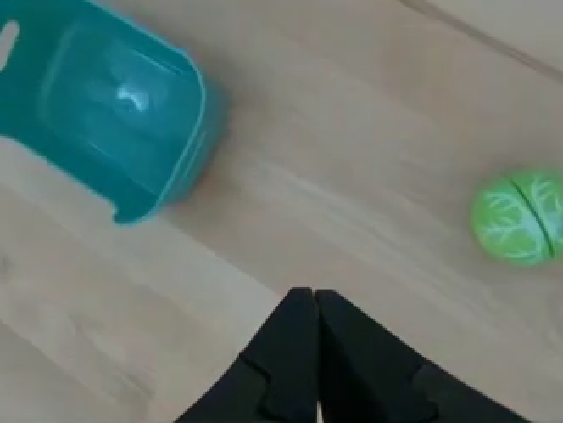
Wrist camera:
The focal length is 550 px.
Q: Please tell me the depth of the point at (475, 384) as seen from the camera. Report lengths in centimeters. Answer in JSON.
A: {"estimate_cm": 31.7}
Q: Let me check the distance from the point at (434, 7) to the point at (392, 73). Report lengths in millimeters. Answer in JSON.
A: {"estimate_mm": 42}
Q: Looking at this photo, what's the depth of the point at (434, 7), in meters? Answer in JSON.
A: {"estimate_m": 0.313}
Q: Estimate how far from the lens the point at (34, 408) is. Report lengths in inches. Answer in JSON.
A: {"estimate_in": 16.0}
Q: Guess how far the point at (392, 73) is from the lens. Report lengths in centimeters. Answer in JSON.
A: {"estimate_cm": 32.1}
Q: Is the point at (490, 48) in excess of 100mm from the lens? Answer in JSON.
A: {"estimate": true}
